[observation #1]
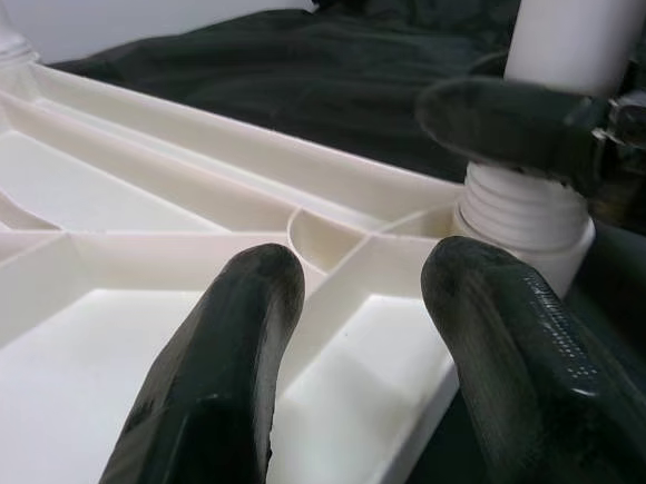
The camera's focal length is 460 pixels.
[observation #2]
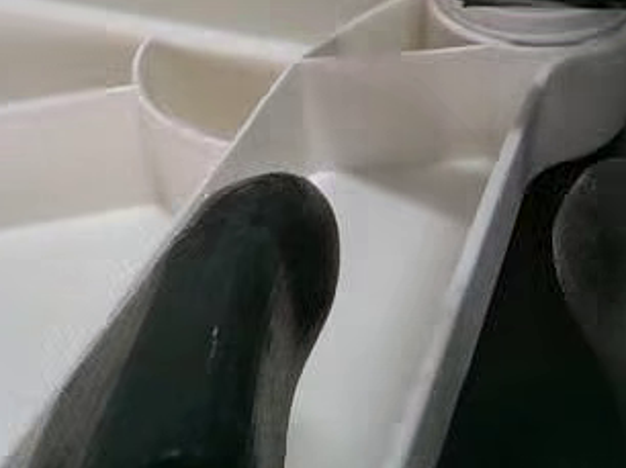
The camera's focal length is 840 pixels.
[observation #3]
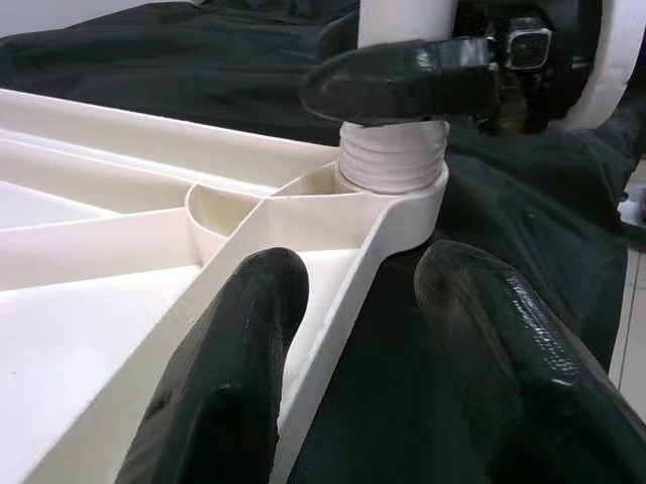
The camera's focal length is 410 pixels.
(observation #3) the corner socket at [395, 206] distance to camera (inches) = 7.2
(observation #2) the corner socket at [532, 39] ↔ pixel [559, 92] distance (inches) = 0.5
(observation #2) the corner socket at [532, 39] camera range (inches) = 6.5
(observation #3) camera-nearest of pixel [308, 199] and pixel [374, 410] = pixel [374, 410]
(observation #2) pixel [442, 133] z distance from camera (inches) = 7.0
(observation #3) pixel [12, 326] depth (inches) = 6.7
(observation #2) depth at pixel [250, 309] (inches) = 2.8
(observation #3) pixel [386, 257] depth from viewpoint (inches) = 8.2
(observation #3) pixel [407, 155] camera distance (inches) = 6.8
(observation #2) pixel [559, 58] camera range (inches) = 6.4
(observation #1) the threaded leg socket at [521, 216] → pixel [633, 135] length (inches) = 1.7
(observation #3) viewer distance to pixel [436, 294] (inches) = 3.5
